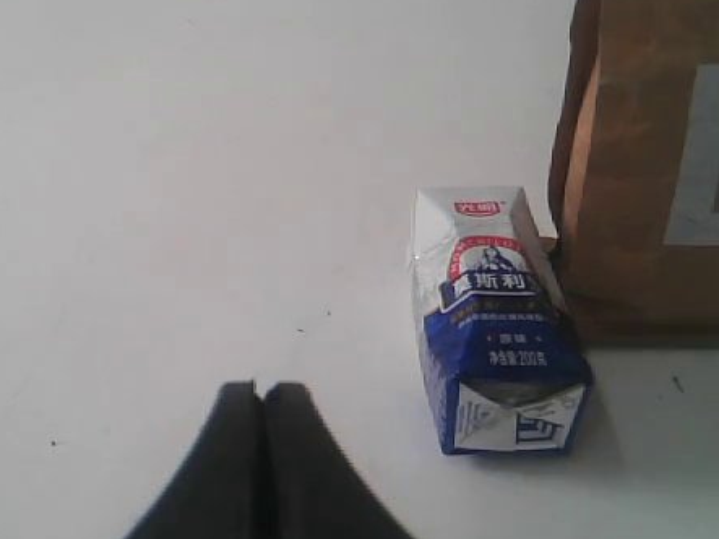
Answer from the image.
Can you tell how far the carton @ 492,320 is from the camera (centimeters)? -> 26 centimeters
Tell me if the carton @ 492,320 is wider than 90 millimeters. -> no
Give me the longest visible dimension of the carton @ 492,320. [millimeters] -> 106 millimeters
